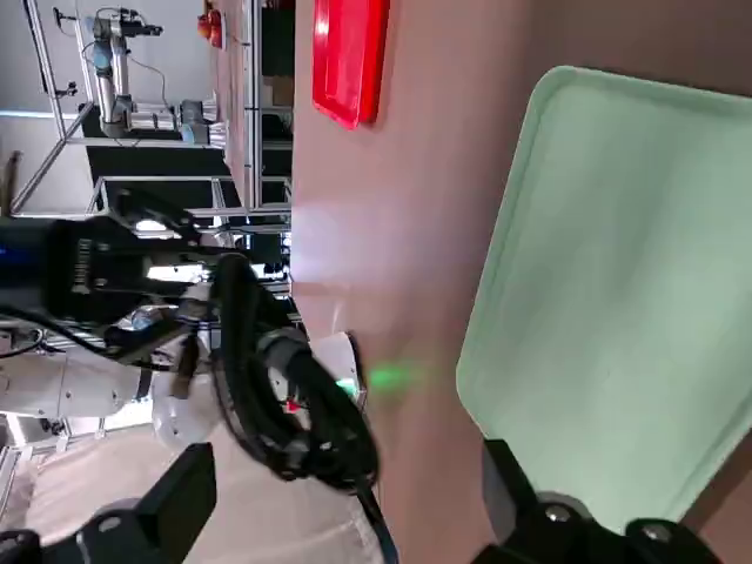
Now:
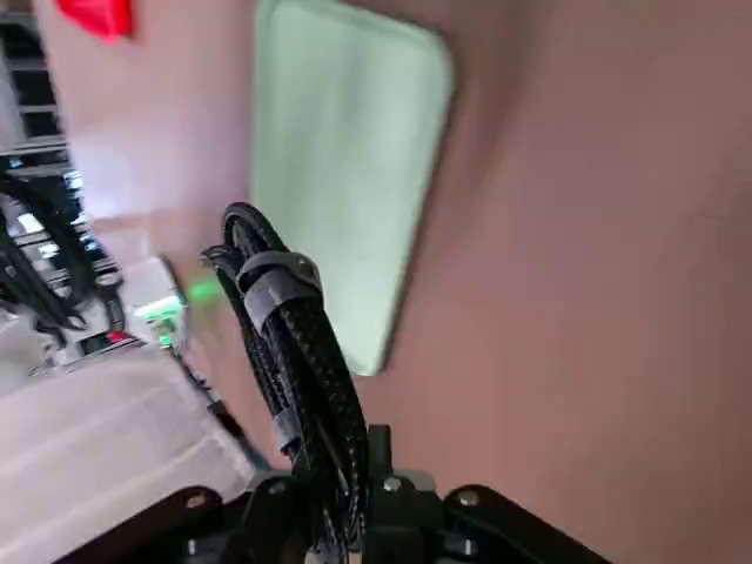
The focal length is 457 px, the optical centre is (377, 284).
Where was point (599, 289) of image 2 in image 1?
out of view
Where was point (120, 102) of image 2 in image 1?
[345, 182]
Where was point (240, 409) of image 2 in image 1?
[396, 524]
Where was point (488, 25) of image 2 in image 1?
out of view
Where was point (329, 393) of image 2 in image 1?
moved
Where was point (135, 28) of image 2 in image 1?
[377, 120]
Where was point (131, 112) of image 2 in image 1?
[353, 191]
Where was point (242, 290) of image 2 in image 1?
moved
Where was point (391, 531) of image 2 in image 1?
on the gripper
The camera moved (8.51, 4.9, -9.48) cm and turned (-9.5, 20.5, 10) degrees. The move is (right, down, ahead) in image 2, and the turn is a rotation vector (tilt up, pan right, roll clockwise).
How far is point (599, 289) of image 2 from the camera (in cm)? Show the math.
In image 1: out of view, so can't triangulate
Depth ≈ 32.3 cm
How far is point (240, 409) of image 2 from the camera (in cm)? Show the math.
In image 1: (396, 524)
Lens distortion: small
Without the rotation = (396, 524) rotated by (9.5, -20.5, -10) degrees = (267, 448)
Disparity in y = 448 - 409 = 39 px
Pixels from centre = 448 - 284 = 164 px
Depth = (focal length × move down - pixels from centre × move ahead) / disparity = (457 × 4.9 - 164 × (-9.48)) / 39 = (2239.3 - (-1554.72)) / 39 = 3794.02 / 39 = 97.3 cm
